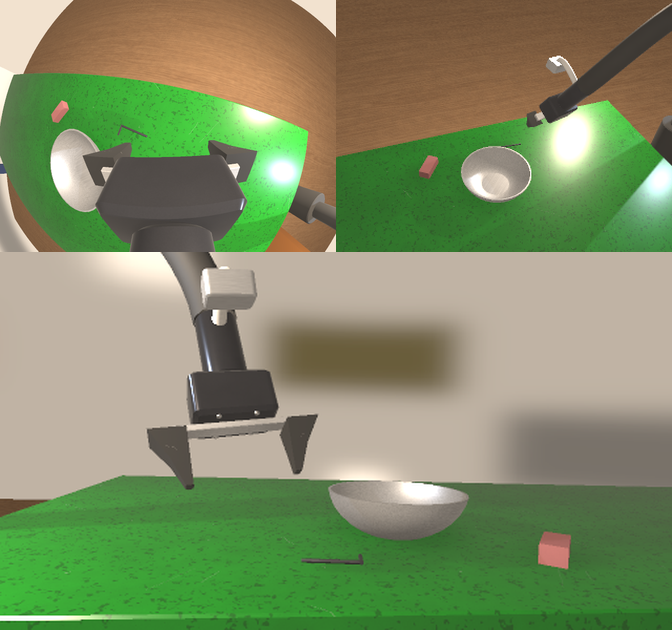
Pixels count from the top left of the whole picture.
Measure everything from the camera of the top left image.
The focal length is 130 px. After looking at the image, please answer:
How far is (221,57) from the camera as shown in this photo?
3.784ft

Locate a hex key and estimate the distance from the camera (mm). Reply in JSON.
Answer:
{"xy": [131, 130], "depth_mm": 233}

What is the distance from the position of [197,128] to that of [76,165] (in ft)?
0.889

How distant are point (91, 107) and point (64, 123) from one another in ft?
0.335

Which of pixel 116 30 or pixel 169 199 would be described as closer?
pixel 169 199

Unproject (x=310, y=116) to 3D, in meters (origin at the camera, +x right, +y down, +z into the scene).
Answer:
(1.727, -0.111, 0.914)

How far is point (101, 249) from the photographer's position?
0.207 m

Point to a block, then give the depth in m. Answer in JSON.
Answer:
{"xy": [60, 111], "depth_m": 0.250}

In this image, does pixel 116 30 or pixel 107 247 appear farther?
pixel 116 30

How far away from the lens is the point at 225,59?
3.752 ft

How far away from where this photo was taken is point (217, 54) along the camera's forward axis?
45.85 inches

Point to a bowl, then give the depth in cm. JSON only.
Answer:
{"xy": [74, 170], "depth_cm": 23.9}

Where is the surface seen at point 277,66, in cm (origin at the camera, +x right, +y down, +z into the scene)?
(128.3, -69.2, 105.5)

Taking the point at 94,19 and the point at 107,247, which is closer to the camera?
the point at 107,247

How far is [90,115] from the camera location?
25.5 centimetres

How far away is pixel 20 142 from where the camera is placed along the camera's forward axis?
0.994 ft

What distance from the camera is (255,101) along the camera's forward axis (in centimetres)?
105.1

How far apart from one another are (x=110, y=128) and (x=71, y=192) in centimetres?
17.8

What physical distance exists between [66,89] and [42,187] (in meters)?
0.331

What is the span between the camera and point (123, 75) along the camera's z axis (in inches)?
49.80
